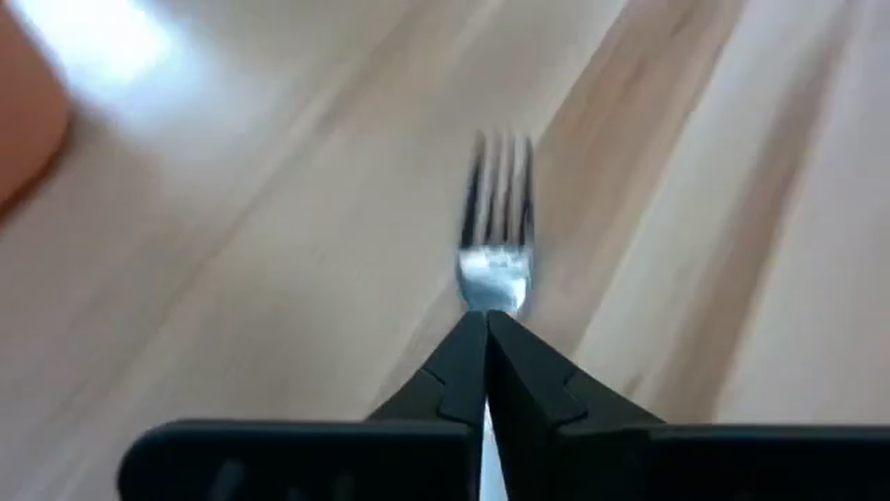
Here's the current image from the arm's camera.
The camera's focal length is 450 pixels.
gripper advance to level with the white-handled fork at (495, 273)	3.1 cm.
